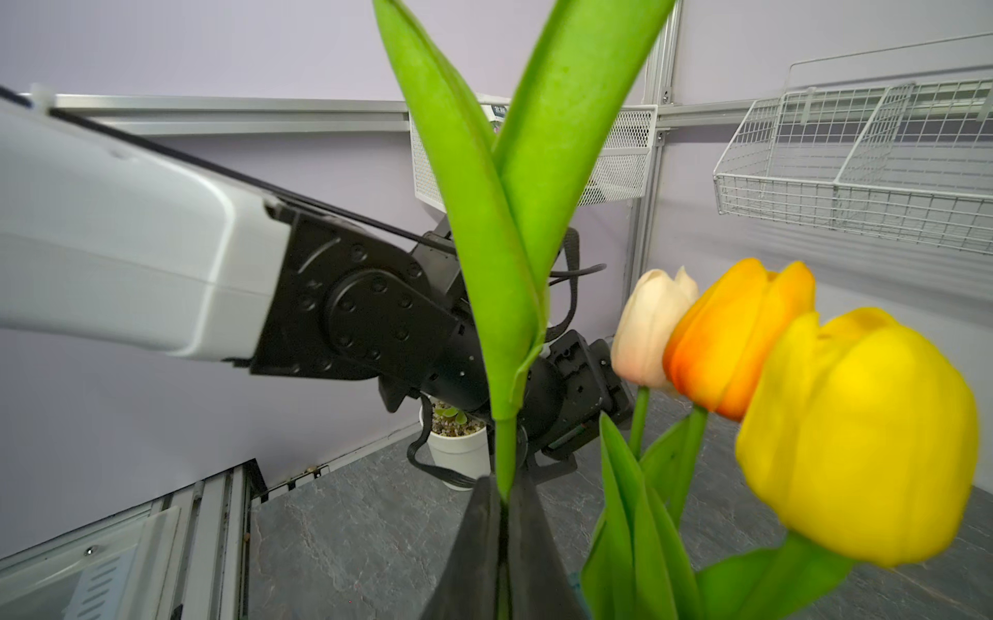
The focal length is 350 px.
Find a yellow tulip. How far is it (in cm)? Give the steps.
Location: (856, 450)
Opposite edges: (823, 546), (906, 327)
Apparent size = √((906 - 823)² + (546 - 327)²) = 234 px
True size ≈ 4.2 cm
Depth = focal length × true size / apparent size = 350 × 4.2 / 234 = 6.3 cm
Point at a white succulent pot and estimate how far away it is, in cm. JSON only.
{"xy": [456, 453], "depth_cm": 36.9}
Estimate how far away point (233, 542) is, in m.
0.364
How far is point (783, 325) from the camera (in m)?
0.084
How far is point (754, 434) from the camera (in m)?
0.078
